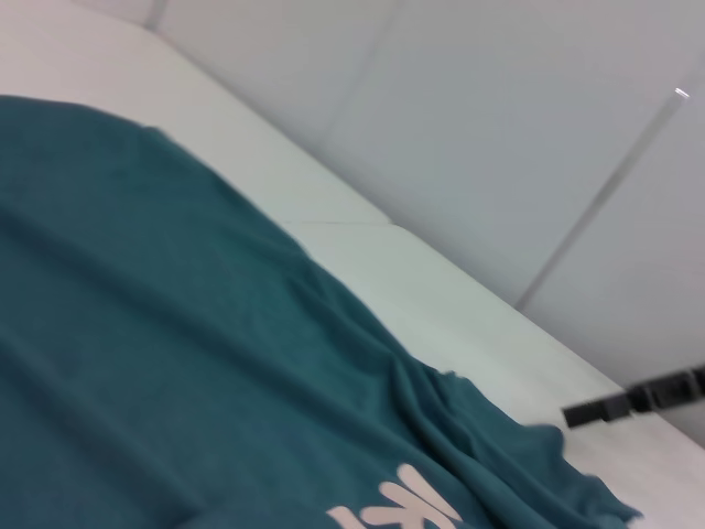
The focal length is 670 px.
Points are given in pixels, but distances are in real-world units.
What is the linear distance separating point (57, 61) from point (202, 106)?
205 millimetres

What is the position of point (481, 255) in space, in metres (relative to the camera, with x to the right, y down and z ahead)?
(0.184, -0.019, 0.908)

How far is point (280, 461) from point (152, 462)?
80 mm

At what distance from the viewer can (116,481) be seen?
11.53 inches

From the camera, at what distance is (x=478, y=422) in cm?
49.4

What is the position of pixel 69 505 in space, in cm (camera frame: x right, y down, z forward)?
(-11.1, 9.5, 27.3)

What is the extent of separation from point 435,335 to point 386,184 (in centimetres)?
38.0

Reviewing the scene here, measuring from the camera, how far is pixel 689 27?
763 mm

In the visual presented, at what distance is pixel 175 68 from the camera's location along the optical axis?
102.7 cm

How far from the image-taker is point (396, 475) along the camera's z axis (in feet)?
1.319

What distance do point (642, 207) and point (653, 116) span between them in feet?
0.349

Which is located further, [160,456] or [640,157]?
[640,157]

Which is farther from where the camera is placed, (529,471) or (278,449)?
(529,471)

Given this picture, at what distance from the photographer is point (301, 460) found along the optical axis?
37.5cm

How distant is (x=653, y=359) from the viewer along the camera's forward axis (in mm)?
811

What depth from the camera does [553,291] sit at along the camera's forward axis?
864 millimetres

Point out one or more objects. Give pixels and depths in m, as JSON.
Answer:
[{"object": "pale wall", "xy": [496, 132], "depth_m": 0.885}, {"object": "shirt", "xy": [165, 330], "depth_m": 0.413}]
